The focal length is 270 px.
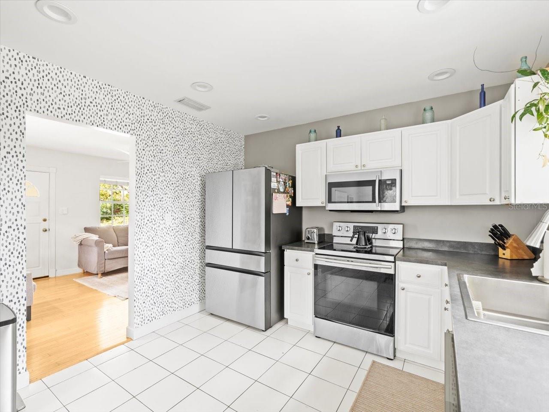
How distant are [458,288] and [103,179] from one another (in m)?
6.89

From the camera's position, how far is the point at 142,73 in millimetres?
2312

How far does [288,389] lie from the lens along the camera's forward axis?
6.60 feet

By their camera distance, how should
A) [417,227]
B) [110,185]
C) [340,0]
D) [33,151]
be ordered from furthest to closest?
[110,185], [33,151], [417,227], [340,0]

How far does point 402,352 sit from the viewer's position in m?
2.40

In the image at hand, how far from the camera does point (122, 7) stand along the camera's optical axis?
1559 millimetres

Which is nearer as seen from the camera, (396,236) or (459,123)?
(459,123)

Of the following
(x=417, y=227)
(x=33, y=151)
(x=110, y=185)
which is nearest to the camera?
(x=417, y=227)

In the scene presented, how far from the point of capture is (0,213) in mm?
1916

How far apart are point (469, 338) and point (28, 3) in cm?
263

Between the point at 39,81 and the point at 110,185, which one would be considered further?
the point at 110,185

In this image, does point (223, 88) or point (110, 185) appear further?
point (110, 185)

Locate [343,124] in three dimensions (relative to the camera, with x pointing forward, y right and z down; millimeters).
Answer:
(3295, 834, -987)

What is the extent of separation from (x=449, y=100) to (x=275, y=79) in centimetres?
175

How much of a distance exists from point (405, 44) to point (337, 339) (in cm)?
256

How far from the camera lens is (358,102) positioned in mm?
2896

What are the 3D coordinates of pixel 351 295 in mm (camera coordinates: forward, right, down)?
(2561, 729, 840)

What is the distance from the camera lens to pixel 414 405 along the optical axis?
5.98 ft

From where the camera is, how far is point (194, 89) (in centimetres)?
261

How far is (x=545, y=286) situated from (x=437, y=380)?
45.1 inches

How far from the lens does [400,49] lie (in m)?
1.96

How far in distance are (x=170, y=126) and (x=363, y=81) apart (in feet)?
6.92

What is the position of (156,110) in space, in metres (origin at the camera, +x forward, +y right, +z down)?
(2.96, -1.28, -1.04)
